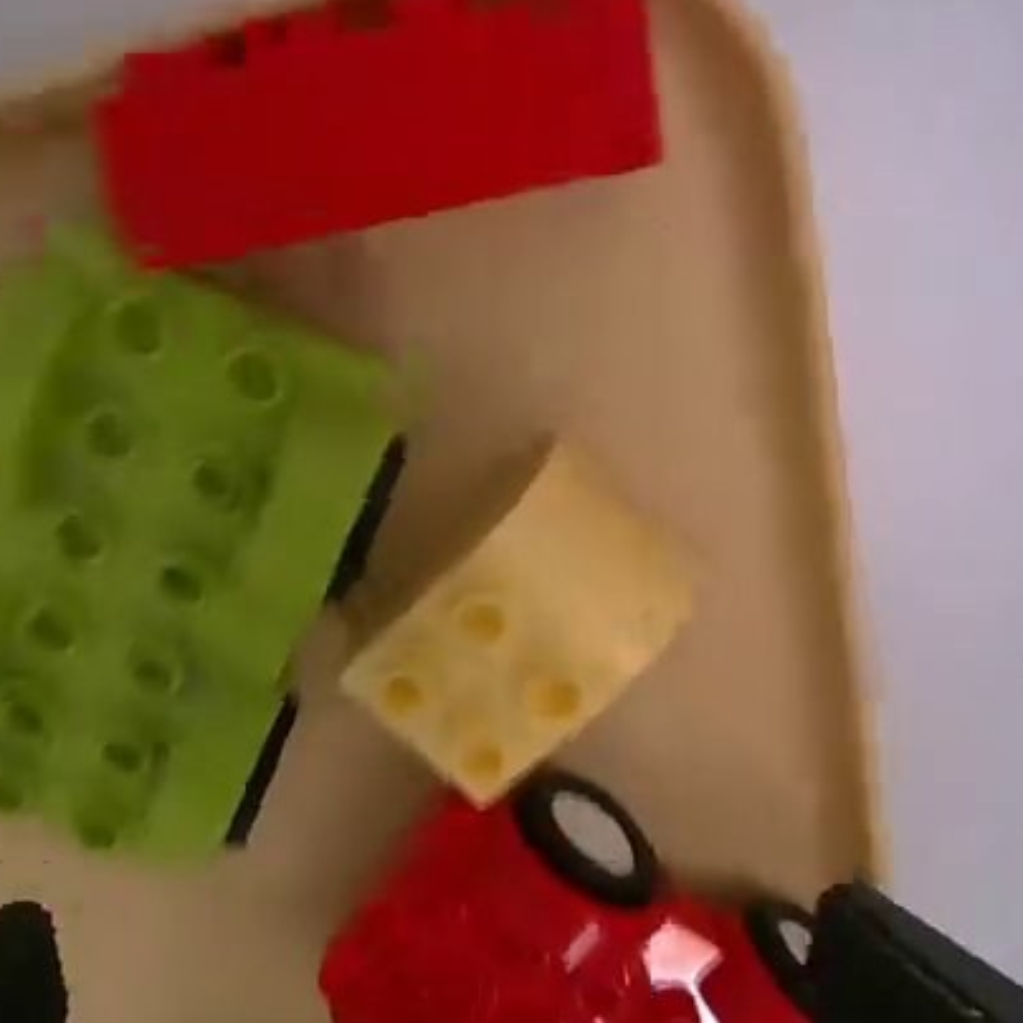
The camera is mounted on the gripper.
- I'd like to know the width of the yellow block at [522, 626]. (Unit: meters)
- 0.032 m
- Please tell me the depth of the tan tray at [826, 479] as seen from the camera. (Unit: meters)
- 0.150 m
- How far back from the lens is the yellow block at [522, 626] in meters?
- 0.142 m
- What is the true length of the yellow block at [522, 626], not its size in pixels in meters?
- 0.049 m
